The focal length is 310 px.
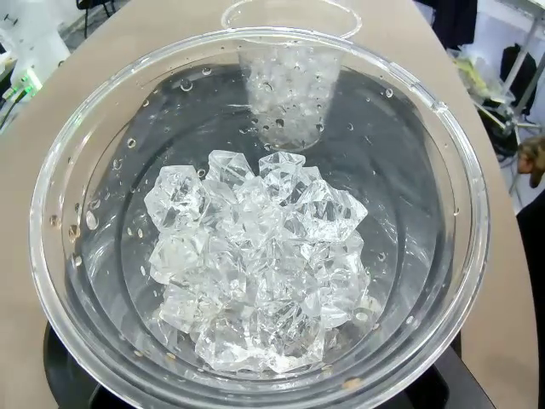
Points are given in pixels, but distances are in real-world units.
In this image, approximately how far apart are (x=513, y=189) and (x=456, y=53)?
130.5 centimetres

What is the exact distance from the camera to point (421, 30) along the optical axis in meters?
0.432

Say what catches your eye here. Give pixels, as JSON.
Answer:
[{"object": "shorter iced cup", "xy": [290, 85]}]

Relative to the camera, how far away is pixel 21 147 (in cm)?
28.5

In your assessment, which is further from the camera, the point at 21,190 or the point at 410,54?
the point at 410,54

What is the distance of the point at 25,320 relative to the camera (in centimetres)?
17.1

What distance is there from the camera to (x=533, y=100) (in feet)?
4.794

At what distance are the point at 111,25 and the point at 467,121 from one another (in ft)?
1.874

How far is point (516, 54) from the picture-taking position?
1.680 m

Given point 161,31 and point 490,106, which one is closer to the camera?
point 161,31

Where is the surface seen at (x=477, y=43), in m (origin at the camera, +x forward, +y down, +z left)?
(2.064, -1.502, -1.798)

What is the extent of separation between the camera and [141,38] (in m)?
0.380

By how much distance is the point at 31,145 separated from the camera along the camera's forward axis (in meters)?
0.285

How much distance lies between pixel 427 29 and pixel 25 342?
0.676m

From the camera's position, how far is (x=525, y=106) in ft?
5.075

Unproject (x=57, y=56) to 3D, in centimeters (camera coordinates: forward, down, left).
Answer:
(49.4, -33.7, 47.8)

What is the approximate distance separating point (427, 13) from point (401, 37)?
7.923 feet
